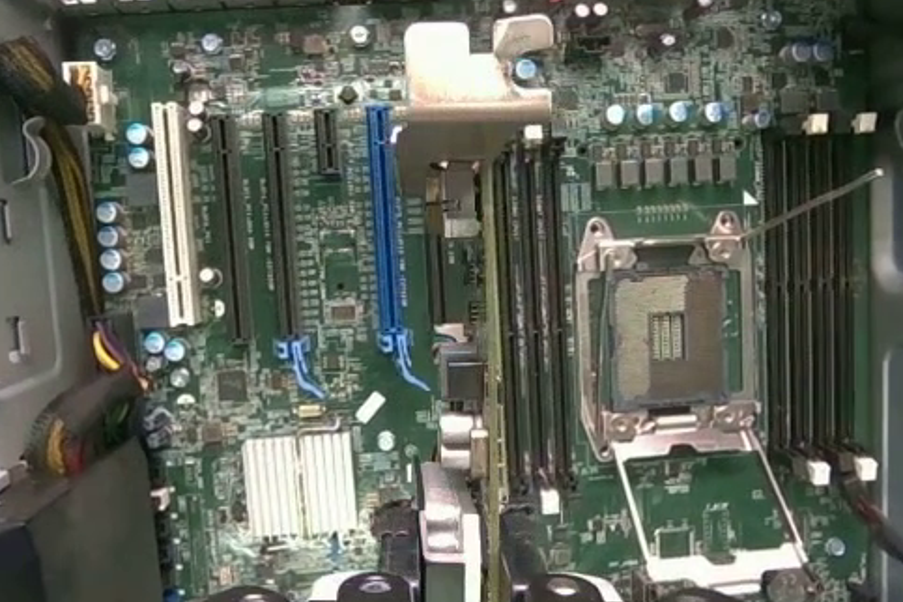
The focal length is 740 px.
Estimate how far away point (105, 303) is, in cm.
29.3
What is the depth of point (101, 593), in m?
0.226
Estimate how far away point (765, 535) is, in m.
0.320
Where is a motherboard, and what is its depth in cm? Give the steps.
Position in the image: (329, 311)
Edges: (109, 306), (866, 289)
Size in the image = √((866 − 109)² + (306 − 289)²) = 757 px
Actual size ≈ 31.7 cm
Depth = focal length × actual size ÷ size in the image = 740 × 31.7 ÷ 757 = 31.0 cm
